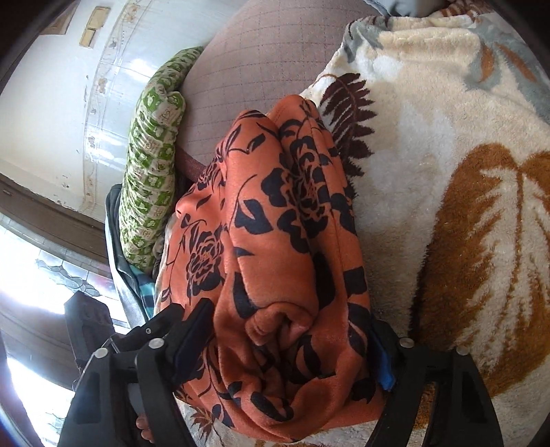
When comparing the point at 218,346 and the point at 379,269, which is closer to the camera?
the point at 218,346

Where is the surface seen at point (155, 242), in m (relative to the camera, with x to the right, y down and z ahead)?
(-0.344, 0.000, 0.518)

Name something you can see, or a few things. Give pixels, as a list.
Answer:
- window (41, 275)

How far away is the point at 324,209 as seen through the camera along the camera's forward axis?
0.335 feet

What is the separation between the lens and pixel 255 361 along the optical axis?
87 mm

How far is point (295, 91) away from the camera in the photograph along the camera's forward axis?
0.275 meters

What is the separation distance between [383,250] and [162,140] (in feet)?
1.334

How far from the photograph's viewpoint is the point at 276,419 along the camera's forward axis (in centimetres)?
6.6

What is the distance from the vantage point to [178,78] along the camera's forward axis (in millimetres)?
309

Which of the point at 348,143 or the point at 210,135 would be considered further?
the point at 210,135

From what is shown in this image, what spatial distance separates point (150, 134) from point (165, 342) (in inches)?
15.17

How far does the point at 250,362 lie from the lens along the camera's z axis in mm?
86

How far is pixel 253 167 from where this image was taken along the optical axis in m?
0.112

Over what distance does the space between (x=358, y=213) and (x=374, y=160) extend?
42 mm

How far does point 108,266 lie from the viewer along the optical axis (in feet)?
3.000

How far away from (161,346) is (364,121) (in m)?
0.204

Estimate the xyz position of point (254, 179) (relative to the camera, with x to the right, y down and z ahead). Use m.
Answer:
(-0.013, -0.033, 0.108)
